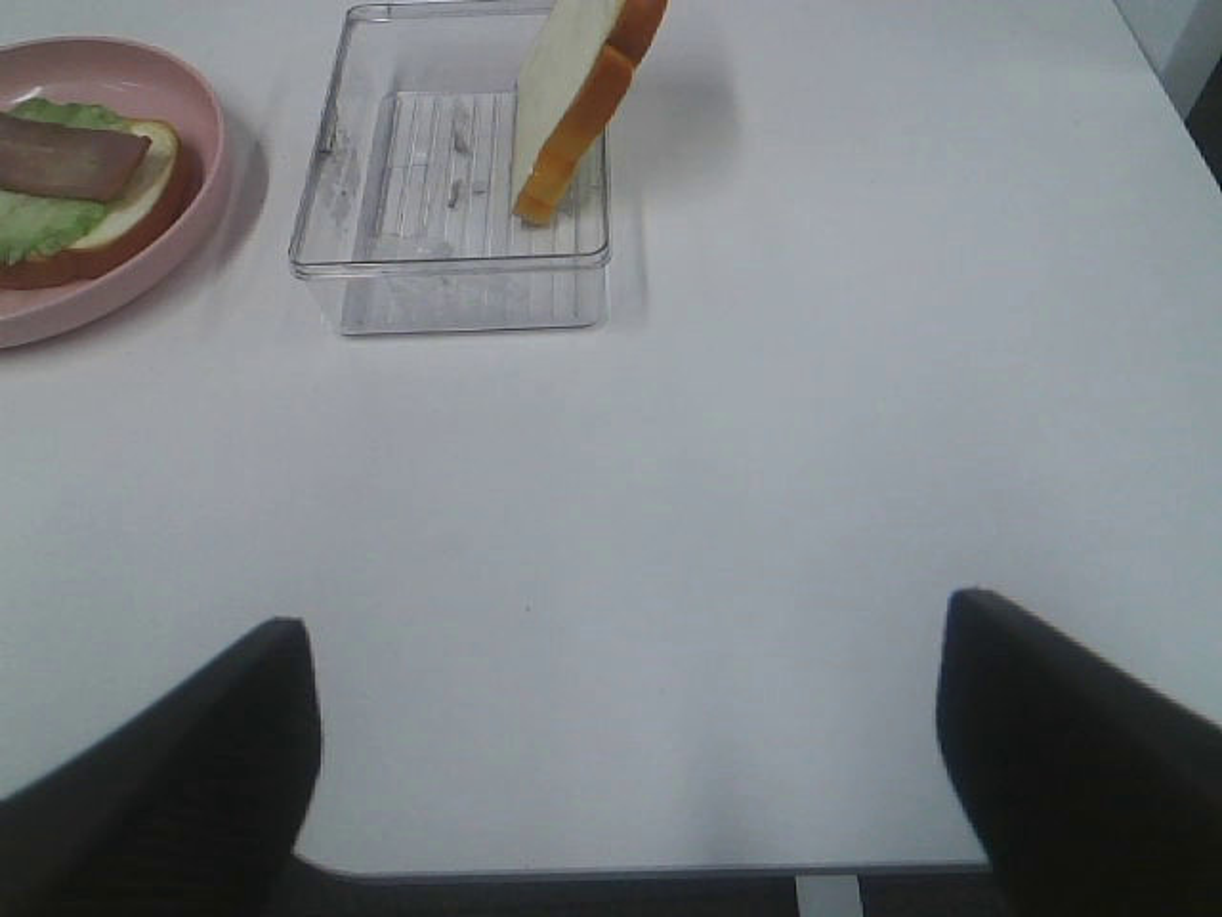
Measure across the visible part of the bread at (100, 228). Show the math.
Physical span ≈ 9.4 cm
Endpoints: (49, 285), (181, 141)
Span in pixels = √((181 - 49)² + (285 - 141)²) = 195 px
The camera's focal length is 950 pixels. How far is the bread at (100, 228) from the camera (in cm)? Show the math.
Distance from the camera = focal length × physical span / span in pixels = 950 × 9.4 / 195 = 45.8 cm
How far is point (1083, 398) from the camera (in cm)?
40.2
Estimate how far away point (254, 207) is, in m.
0.482
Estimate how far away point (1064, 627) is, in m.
0.345
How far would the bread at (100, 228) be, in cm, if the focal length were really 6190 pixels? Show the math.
Distance from the camera = focal length × physical span / span in pixels = 6190 × 9.4 / 195 = 298.4 cm
